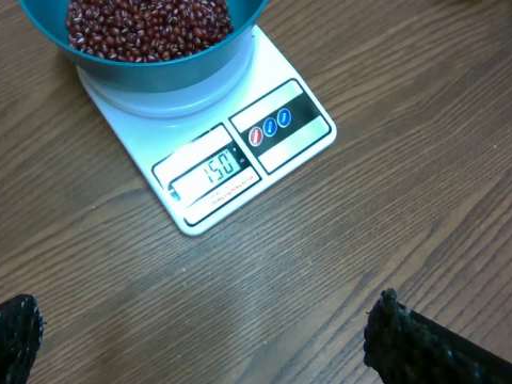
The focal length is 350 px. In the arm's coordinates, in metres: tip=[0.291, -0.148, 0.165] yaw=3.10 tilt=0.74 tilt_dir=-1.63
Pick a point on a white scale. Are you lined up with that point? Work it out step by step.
White scale: pixel (220, 134)
Where the gripper would land if lowered vertically: (204, 301)
Gap right in the image ~ 0.010 m
Gap up in the image ~ 0.125 m
Image right, in the arm's axes = (cos(yaw), sin(yaw)) = (cos(3.10), sin(3.10)) = (-0.999, 0.042)
Image up, in the arm's axes = (-sin(yaw), cos(yaw)) = (-0.042, -0.999)
Move = gap right * image right + gap up * image up = 0.010 * (-0.999, 0.042) + 0.125 * (-0.042, -0.999) = (-0.015, -0.124) m
Goal = tip + move = (0.291, -0.148) + (-0.015, -0.124) = (0.276, -0.272) m
Length of the move = sqrt((-0.015)**2 + (-0.124)**2) = 0.125 m
Lined up (within 0.02 m)? 0.125 >= 0.02, so no
